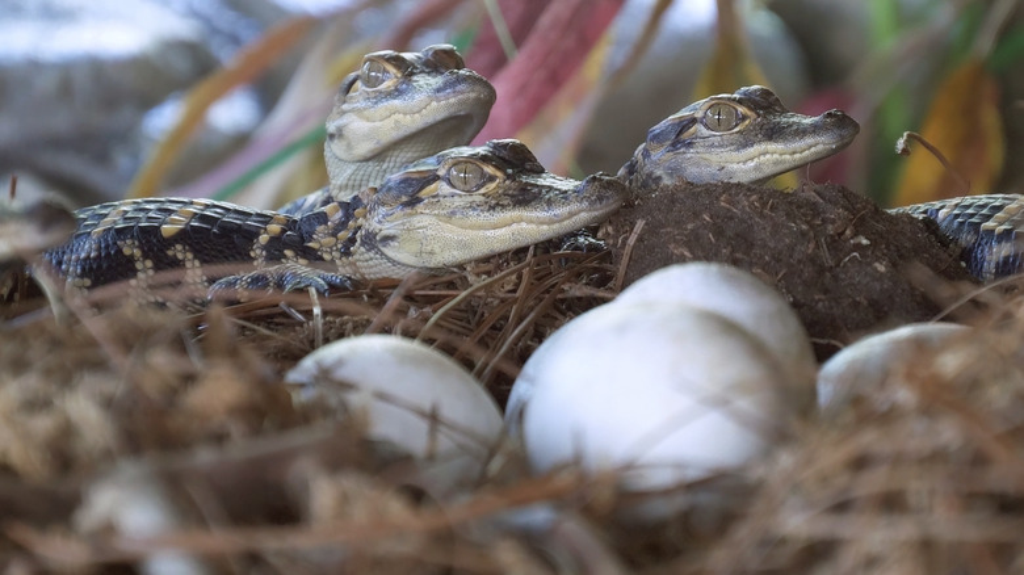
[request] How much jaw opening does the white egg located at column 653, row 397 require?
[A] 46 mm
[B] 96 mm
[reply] [A]
